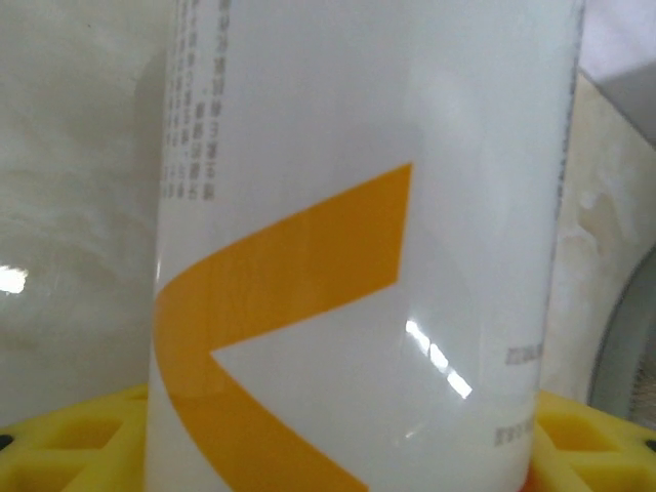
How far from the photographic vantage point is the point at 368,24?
4.7cm

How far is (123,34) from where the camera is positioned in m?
0.097

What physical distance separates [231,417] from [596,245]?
0.214 meters

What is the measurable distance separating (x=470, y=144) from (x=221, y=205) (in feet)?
0.106

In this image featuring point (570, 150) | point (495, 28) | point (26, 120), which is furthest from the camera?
point (570, 150)

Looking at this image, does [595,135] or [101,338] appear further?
[595,135]

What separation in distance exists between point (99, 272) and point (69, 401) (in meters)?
0.033

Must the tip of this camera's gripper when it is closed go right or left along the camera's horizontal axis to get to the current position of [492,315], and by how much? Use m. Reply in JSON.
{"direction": "right", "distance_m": 0.021}

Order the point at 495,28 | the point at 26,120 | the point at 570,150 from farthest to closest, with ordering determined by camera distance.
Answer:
the point at 570,150
the point at 26,120
the point at 495,28

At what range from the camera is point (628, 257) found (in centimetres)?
21.8

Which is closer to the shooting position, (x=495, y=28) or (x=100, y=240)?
(x=495, y=28)

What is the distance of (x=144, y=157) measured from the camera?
0.102 m

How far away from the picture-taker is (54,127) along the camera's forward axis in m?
0.093

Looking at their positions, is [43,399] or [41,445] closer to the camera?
[41,445]

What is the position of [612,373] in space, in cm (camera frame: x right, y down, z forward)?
(14.9, 6.4, 20.5)

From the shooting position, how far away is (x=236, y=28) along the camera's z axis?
0.051 meters

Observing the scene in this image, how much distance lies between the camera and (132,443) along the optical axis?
0.202ft

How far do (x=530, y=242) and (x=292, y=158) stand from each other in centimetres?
3.4

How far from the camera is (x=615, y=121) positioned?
0.658 feet

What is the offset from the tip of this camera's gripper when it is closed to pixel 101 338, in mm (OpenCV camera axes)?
(-56, -12, 7)

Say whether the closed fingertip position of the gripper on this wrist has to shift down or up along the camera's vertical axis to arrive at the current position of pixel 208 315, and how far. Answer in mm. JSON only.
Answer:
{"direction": "up", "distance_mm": 26}

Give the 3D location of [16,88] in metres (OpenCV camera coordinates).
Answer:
(-0.068, -0.036, 0.089)

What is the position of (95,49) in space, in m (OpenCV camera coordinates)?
(-0.054, -0.048, 0.095)

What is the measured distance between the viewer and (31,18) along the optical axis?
89 mm

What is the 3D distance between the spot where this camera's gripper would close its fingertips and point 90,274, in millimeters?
64

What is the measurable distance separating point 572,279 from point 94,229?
203 mm

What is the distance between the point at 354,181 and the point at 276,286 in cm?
1.6
